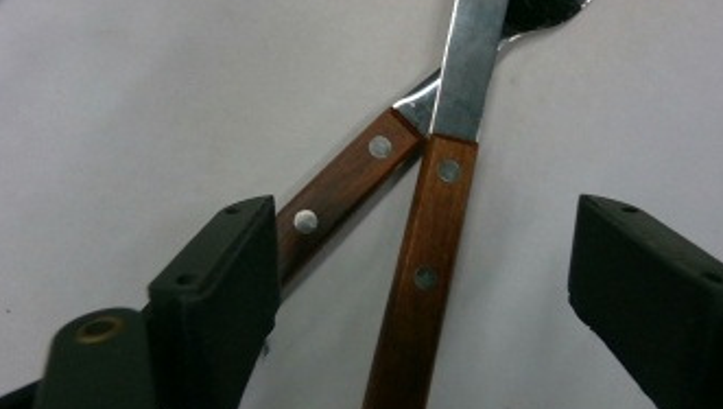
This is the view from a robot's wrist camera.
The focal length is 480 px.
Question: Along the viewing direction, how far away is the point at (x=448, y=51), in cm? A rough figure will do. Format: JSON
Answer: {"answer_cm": 13}

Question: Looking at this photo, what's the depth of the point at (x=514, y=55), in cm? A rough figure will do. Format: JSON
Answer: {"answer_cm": 13}

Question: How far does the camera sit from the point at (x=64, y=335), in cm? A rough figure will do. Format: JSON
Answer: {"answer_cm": 6}

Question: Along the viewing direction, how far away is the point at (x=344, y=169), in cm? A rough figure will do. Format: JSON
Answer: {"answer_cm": 12}

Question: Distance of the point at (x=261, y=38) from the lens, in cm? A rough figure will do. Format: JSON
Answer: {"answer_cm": 14}

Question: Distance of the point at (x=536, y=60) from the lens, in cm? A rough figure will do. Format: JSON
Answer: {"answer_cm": 13}

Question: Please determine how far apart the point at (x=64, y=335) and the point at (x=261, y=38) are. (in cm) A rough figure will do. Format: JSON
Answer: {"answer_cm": 10}

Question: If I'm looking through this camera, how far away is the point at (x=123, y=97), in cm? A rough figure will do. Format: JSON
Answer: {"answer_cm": 13}

